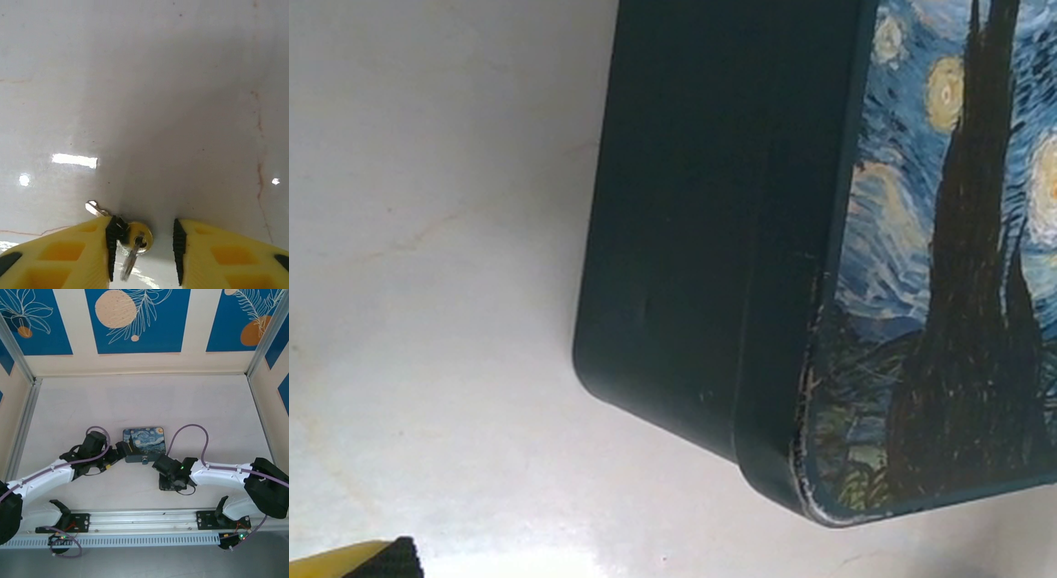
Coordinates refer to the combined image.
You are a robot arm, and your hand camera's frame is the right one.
Q1. Report the distance the painted tin at (1036, 181) lies ahead of the fingertips along the gripper's heading. I need it in millimeters. A rough figure will do.
A1. Approx. 61 millimetres.

Q2. Can you confirm the painted tin at (1036, 181) lies to the right of the end effector? (yes/no)
A2. Yes.

Q3. Say whether I should move up or down, in my camera's view, to point at the painted tin at (1036, 181).
A3. Up.

